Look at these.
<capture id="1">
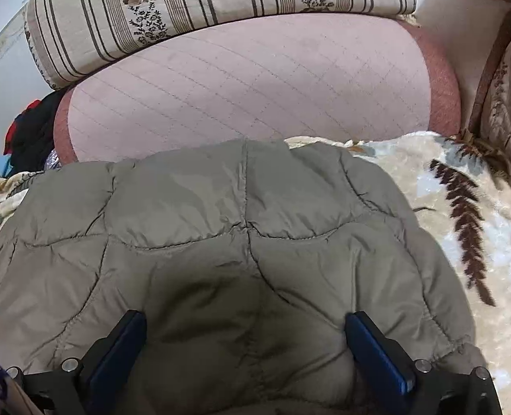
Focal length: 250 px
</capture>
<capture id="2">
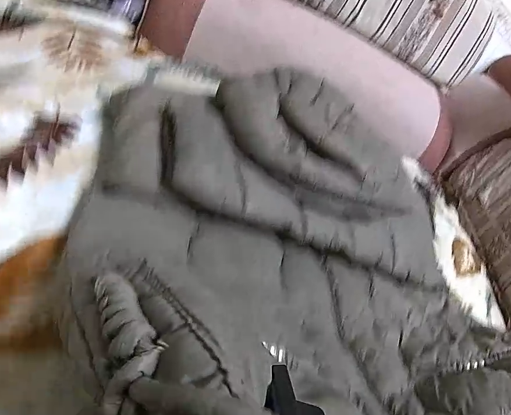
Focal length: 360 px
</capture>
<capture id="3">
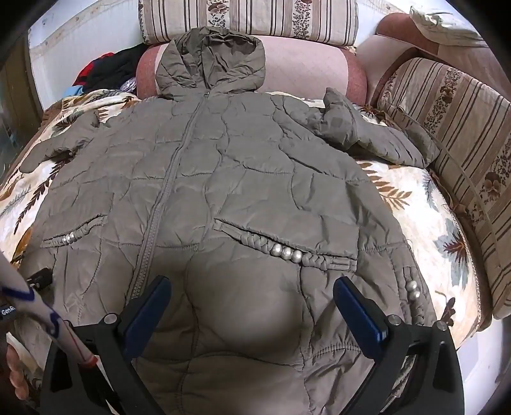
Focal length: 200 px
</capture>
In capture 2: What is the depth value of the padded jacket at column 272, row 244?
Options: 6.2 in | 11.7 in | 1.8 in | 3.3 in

11.7 in

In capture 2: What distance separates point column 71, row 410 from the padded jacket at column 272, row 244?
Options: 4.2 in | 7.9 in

7.9 in

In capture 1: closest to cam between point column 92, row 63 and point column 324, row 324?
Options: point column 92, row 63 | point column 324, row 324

point column 324, row 324

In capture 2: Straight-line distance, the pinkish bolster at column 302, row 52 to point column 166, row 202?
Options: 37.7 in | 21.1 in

21.1 in

